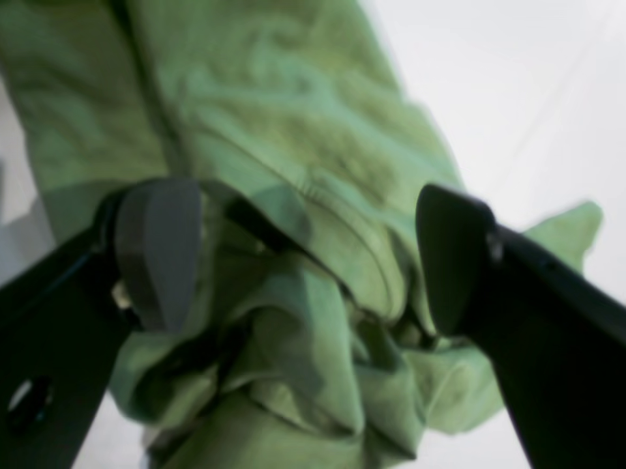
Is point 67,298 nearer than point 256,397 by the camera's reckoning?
Yes

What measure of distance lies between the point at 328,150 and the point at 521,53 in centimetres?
18.3

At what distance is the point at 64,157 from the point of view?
0.140 meters

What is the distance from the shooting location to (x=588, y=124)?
0.325 m

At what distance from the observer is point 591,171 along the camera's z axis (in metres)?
0.344

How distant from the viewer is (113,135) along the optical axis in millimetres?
147

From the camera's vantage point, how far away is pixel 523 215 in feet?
1.000

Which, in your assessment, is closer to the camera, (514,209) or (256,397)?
(256,397)

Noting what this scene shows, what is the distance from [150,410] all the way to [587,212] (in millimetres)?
404

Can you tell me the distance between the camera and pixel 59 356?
0.199ft

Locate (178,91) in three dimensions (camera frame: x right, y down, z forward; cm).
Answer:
(-5.8, -6.1, 15.2)

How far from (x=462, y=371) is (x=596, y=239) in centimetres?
25.9

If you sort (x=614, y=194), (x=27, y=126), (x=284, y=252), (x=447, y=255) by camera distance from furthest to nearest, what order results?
(x=614, y=194) > (x=284, y=252) > (x=27, y=126) > (x=447, y=255)

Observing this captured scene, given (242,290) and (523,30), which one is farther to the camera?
(523,30)

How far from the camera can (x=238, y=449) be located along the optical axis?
0.163m

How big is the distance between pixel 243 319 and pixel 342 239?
0.063 metres

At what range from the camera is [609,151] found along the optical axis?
13.96 inches

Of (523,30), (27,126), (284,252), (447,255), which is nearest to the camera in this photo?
(447,255)

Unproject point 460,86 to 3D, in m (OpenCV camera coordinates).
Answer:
(0.098, -0.098, 0.238)

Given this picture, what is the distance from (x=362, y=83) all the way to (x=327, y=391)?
0.521ft

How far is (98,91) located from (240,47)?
0.064 m

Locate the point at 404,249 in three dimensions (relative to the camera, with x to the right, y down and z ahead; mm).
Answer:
(53, 9, 209)

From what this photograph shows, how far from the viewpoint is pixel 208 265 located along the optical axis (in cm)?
17.4
